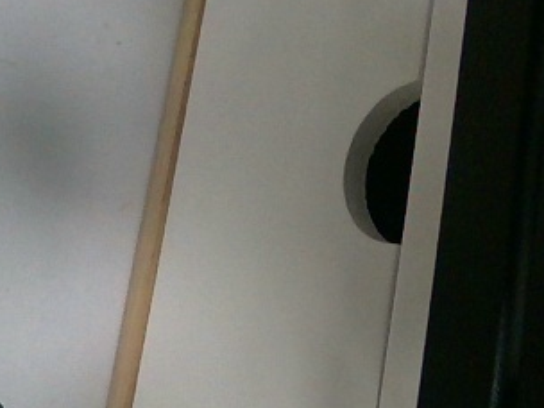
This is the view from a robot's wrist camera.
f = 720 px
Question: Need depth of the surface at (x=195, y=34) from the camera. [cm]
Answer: 26.5

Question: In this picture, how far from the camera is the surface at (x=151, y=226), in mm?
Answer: 253

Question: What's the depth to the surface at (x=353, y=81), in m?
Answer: 0.193

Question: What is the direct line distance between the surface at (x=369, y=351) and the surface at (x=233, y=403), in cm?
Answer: 5.0

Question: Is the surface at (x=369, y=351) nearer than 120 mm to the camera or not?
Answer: No

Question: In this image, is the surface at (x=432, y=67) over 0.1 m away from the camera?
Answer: Yes

